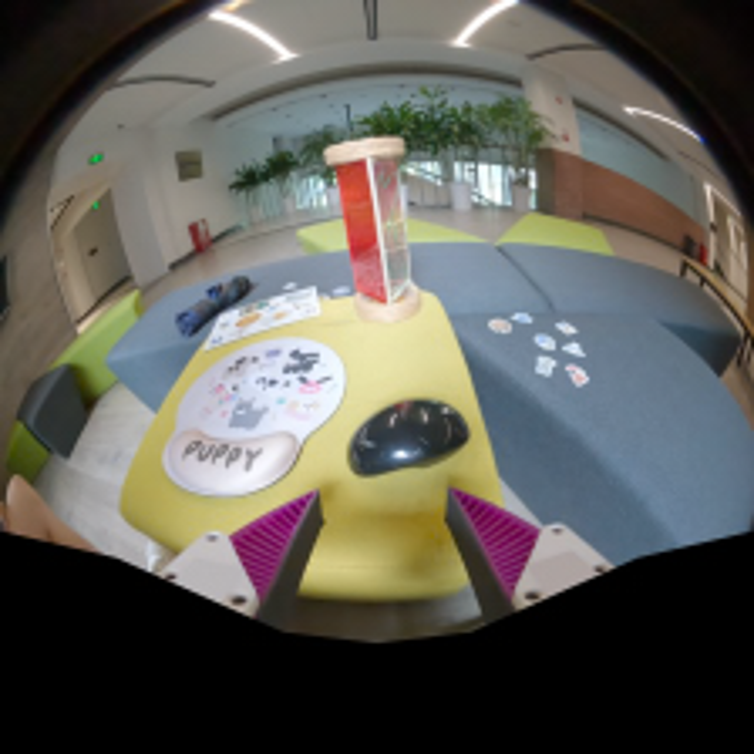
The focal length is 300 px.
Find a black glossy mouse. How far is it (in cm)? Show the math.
Position in the image: (408, 432)
Endpoints: (351, 445), (463, 423)
Size in pixels = √((463 - 351)² + (445 - 423)²) = 114 px
True size ≈ 9.5 cm
Depth = focal length · true size / size in pixels = 300 · 9.5 / 114 = 25.0 cm
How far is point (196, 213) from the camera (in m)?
4.053
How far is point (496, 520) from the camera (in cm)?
11.0
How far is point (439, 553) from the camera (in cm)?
18.0
